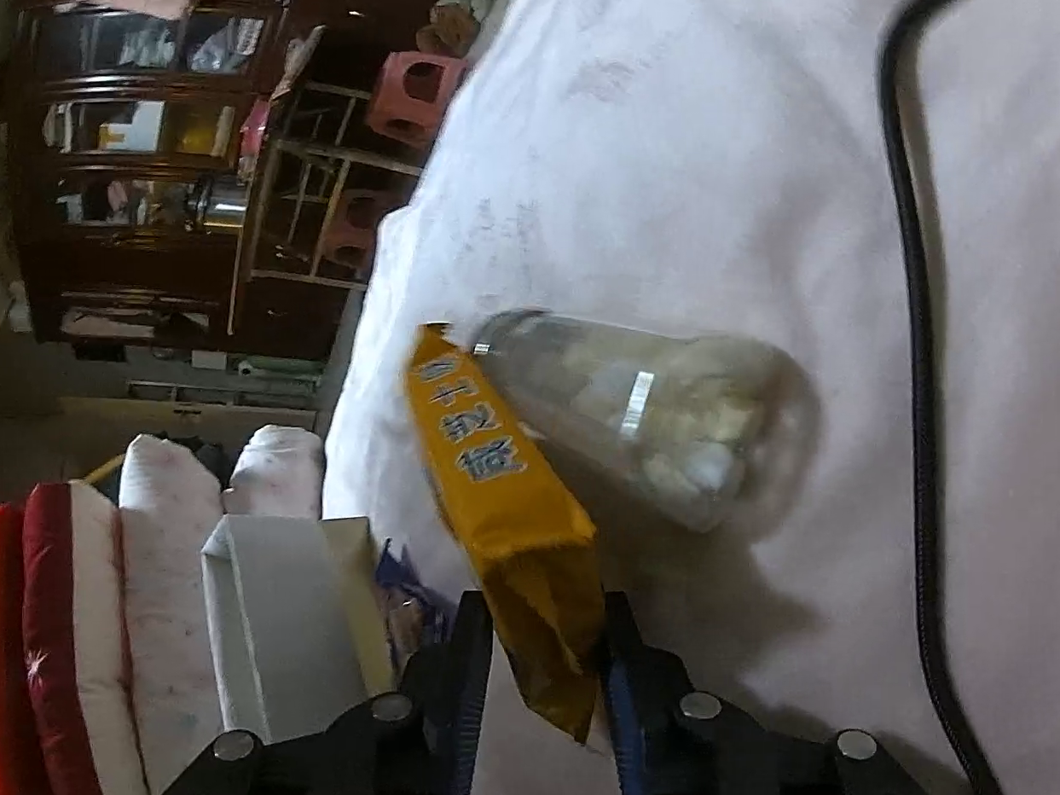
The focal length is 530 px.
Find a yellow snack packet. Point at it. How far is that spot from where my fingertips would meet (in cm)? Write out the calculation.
Where the fingertips would meet: at (547, 619), depth ≈ 12.9 cm
Yellow snack packet: at (524, 533), depth ≈ 9.4 cm
Forward = object depth - fingertip depth = 9.4 - 12.9 = -3.5 cm
Right of the fingertips ≈ -0.4 cm
Down from the fingertips ≈ -2.6 cm
Distance = √(forward² + right² + down²) = √((-3.5)² + (-0.4)² + (-2.6)²) = 4.4 cm
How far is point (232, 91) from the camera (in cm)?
122.9
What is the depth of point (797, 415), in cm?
8.6
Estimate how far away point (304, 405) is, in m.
2.930
